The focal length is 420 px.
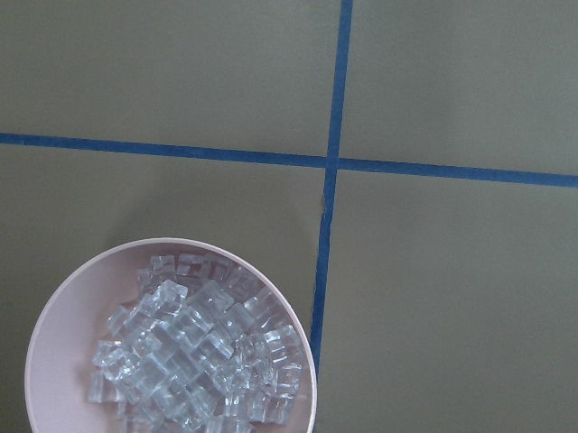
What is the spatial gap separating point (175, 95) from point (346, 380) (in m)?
0.297

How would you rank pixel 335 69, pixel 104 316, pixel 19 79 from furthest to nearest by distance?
1. pixel 19 79
2. pixel 335 69
3. pixel 104 316

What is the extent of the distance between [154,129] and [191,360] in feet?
0.673

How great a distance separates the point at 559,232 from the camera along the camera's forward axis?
0.352 m

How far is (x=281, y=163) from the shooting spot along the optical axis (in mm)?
371

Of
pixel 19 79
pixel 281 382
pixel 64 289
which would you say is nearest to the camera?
pixel 64 289

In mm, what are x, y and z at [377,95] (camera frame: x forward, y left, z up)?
(365, -76, 105)

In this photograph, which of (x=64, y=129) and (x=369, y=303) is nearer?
(x=369, y=303)

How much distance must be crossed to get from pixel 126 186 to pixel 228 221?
0.100 m

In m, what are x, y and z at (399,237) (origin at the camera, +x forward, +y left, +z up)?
(0.363, -0.095, -0.020)

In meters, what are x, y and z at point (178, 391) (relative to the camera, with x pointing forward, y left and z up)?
(0.318, 0.085, -0.134)

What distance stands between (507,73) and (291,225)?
0.742ft

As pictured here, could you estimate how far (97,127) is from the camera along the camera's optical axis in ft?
1.264

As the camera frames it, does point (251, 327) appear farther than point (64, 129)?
No

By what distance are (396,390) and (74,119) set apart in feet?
1.245

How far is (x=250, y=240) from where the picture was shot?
0.373 m

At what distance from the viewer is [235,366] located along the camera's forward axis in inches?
12.40

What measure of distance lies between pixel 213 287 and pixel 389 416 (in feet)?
0.637

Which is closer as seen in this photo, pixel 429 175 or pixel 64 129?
pixel 429 175

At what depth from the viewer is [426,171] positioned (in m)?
0.361

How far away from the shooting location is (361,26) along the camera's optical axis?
1.200 feet

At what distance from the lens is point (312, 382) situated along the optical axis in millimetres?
276

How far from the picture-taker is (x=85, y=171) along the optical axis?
38.6 cm
